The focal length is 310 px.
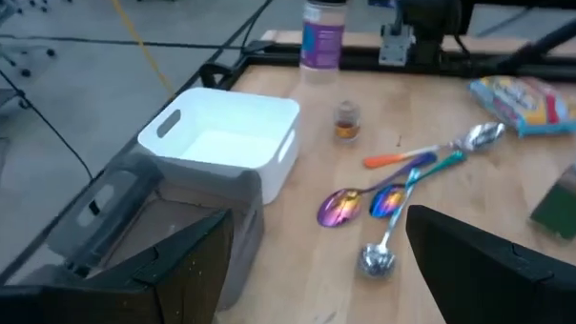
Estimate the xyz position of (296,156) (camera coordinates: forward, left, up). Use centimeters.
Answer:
(45.9, -1.2, 0.8)

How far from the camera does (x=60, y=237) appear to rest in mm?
316

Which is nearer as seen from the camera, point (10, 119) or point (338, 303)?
point (338, 303)

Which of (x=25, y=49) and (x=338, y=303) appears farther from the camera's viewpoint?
(x=25, y=49)

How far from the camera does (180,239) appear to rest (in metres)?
0.078

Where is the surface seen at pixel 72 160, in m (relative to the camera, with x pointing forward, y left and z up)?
(1.891, 1.330, 0.009)

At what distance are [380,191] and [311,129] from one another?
0.545ft

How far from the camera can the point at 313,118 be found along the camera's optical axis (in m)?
0.531

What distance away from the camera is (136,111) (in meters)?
2.207

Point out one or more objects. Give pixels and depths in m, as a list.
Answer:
- tiny jar (344, 119): 0.455 m
- purple label (322, 33): 0.320 m

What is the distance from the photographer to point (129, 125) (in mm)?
2095

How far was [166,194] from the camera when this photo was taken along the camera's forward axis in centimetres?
43.3

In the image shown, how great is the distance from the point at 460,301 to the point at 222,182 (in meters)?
0.330

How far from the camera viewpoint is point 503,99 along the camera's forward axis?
1.487 feet

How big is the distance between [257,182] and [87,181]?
5.843 feet

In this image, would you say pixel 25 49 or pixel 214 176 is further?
pixel 25 49

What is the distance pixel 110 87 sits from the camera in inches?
98.54

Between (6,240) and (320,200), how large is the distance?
1.823 meters
